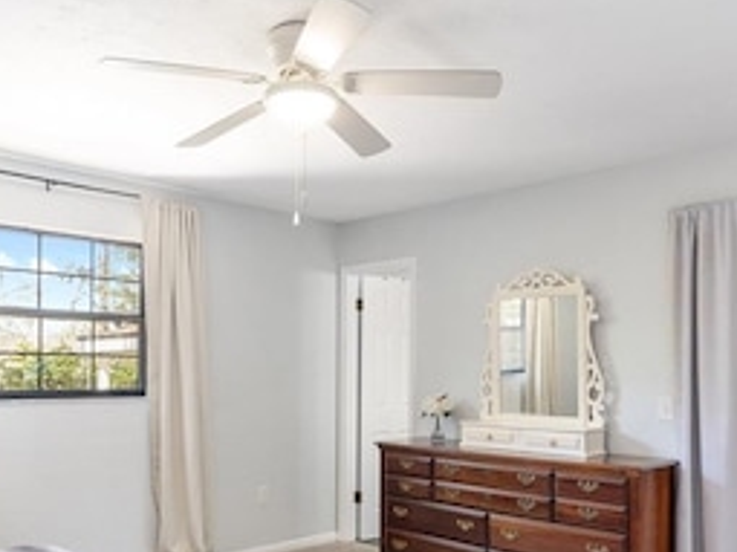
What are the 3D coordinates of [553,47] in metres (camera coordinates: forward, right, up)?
(2.62, 0.63, 0.76)

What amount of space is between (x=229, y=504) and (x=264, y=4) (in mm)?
3379

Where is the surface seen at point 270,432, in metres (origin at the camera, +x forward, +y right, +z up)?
(4.89, -0.71, -1.12)

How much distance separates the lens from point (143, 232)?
4.33 meters

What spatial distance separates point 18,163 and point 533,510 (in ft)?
10.9

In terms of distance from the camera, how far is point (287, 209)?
16.7 feet

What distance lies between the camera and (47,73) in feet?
9.03

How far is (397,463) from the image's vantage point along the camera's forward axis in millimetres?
4375

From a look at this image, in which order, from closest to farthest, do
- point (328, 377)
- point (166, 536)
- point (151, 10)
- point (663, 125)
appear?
point (151, 10)
point (663, 125)
point (166, 536)
point (328, 377)

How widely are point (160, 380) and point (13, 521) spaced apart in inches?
44.2

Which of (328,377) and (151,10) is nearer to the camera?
(151,10)

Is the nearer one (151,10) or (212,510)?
(151,10)

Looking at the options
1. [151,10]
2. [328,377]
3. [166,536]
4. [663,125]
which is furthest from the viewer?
[328,377]

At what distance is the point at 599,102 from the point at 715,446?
178 cm

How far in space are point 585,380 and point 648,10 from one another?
7.24ft

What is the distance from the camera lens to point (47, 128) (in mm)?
3380

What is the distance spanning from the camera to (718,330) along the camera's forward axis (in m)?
3.58

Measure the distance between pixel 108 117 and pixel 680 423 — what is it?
3.15m

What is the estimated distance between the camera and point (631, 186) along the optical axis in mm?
4067

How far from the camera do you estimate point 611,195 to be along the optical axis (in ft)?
13.6

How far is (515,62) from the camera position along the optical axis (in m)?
2.73

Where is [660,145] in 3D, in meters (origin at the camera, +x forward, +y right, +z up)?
(3.74, 1.44, 0.61)

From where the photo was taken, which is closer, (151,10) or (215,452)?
(151,10)
